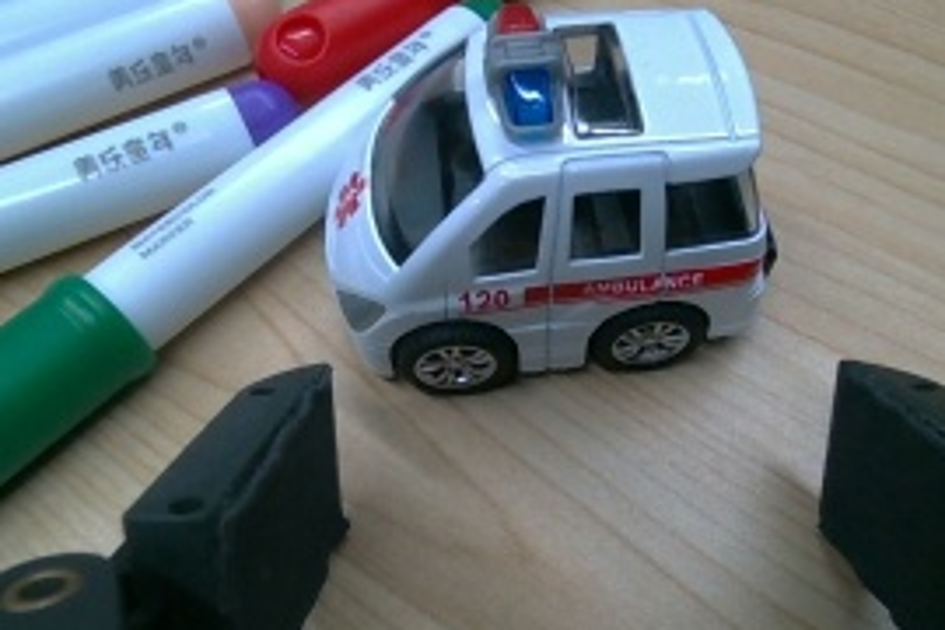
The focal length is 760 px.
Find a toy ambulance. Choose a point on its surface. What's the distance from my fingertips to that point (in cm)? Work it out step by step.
Where the fingertips would meet: pixel (576, 414), depth ≈ 11.2 cm
Toy ambulance: pixel (551, 243), depth ≈ 9.4 cm
Ahead = object depth - fingertip depth = 9.4 - 11.2 = -1.8 cm
Right of the fingertips ≈ -0.5 cm
Down from the fingertips ≈ -2.2 cm
Total distance = √(ahead² + right² + down²) = √((-1.8)² + (-0.5)² + (-2.2)²) = 2.9 cm
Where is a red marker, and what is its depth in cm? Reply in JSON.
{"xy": [330, 36], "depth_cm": 13.5}
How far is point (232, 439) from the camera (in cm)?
7.3
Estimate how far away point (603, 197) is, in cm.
9.0
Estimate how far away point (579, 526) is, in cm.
10.4
